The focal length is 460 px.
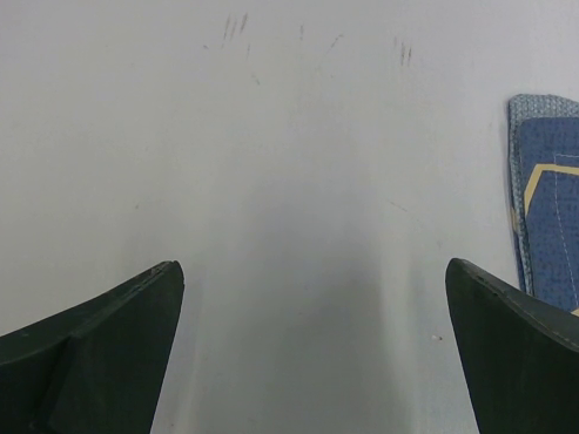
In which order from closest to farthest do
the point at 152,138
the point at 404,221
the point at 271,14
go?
the point at 404,221 → the point at 152,138 → the point at 271,14

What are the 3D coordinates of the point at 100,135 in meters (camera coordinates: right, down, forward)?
(-0.091, -0.039, 0.224)

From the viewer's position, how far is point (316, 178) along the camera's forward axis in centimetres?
21.0

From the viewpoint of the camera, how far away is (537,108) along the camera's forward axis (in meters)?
0.220

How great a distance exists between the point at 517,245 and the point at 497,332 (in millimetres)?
102

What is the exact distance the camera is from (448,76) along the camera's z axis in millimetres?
232

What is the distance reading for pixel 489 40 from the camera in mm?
240

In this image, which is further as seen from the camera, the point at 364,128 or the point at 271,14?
the point at 271,14

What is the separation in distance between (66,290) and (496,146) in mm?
203

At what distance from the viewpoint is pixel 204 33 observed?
24.8cm

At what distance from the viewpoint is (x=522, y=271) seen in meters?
0.189

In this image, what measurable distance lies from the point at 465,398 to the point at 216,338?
0.324 ft

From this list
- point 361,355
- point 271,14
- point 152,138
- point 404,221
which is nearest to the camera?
point 361,355

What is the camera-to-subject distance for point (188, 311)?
189 mm

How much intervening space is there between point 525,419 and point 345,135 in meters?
0.153

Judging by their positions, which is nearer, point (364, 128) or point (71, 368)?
point (71, 368)

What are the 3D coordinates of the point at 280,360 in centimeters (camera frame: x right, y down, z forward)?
(-0.4, 5.6, 17.9)

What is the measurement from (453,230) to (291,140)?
0.280ft

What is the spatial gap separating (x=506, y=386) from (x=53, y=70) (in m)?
0.250

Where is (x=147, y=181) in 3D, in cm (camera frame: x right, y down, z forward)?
(-6.5, -1.6, 21.3)

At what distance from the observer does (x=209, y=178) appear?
0.213 metres

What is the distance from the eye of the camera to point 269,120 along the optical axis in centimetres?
22.4

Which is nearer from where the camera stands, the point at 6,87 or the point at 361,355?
the point at 361,355
